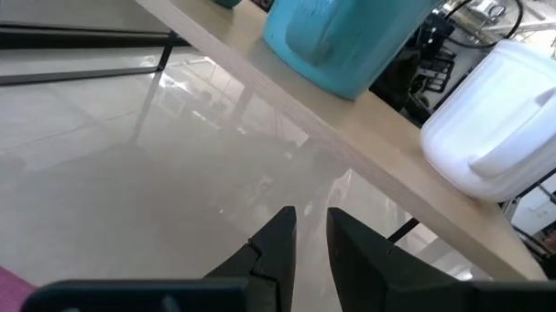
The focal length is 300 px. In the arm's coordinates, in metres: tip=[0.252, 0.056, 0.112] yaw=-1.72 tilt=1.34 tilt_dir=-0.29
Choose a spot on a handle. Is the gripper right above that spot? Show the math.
Handle: pixel (501, 156)
Where the gripper would land: (313, 219)
Offset right in the image ≈ 0.121 m
Offset up in the image ≈ 0.079 m
Image right, in the arm's axes = (cos(yaw), sin(yaw)) = (cos(-1.72), sin(-1.72)) = (-0.149, -0.989)
Image up, in the arm's axes = (-sin(yaw), cos(yaw)) = (0.989, -0.149)
Move = offset right · image right + offset up · image up = 0.121 · (-0.149, -0.989) + 0.079 · (0.989, -0.149) = (0.060, -0.131) m
Target = tip + move = (0.252, 0.056) + (0.060, -0.131) = (0.312, -0.075) m
Distance to move = √(0.060² + (-0.131)²) = 0.144 m
Lined up (within 0.02 m)? 0.144 ≥ 0.02, so no
